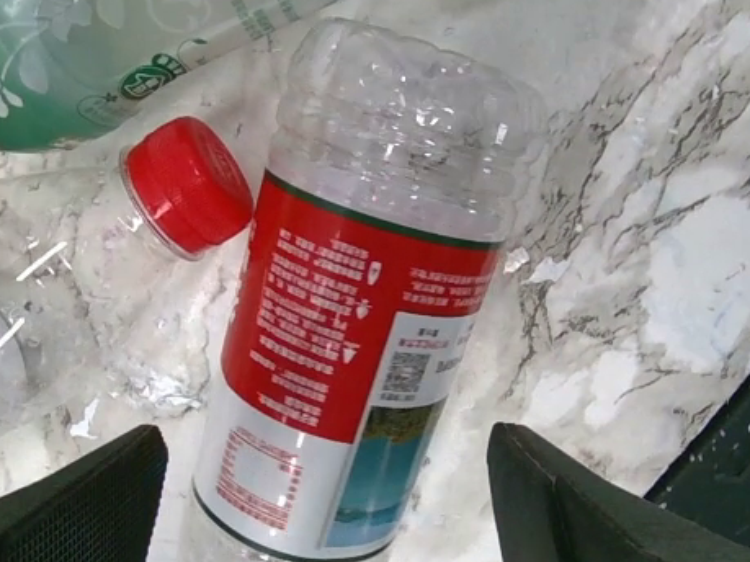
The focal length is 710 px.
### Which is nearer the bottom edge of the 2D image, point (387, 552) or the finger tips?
Point (387, 552).

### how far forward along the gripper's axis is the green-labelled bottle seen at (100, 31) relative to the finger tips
61 mm.

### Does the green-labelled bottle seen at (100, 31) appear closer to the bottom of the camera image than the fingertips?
No.

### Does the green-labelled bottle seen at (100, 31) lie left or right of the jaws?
Left.

